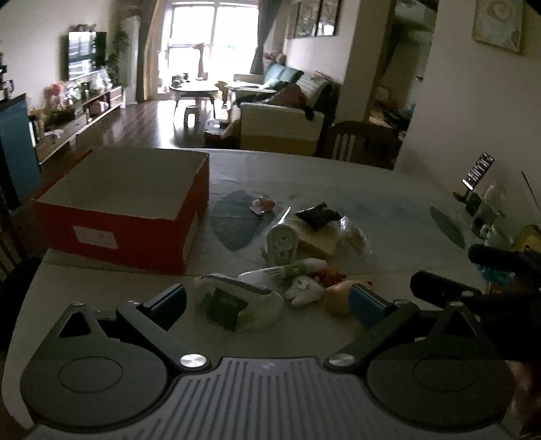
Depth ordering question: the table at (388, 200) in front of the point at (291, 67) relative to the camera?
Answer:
Yes
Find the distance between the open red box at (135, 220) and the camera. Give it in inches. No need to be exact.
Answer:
Approximately 11 in
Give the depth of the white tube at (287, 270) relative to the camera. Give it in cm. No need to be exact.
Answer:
Approximately 38 cm
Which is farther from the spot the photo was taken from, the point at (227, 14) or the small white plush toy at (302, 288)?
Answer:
The point at (227, 14)
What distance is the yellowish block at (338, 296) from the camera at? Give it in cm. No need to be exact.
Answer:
Approximately 33 cm
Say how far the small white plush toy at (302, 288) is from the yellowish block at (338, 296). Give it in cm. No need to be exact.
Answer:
Approximately 5 cm
